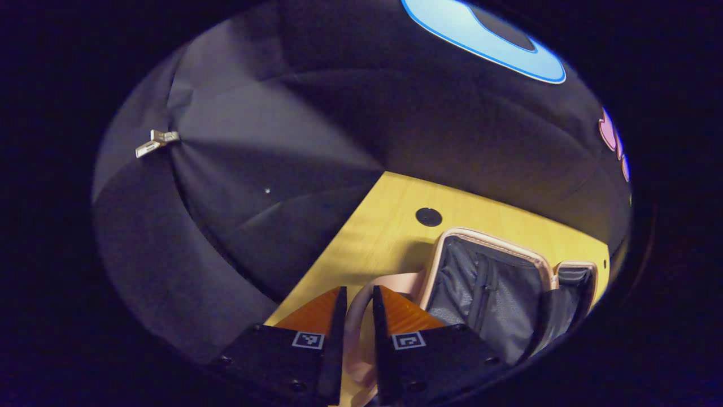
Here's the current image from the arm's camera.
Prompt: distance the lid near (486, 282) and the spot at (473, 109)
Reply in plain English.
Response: The distance is about 11.5 inches.

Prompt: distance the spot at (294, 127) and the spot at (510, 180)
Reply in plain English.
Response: The distance is about 18.7 inches.

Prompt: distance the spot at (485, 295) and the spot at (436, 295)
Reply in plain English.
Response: The distance is about 2.9 inches.

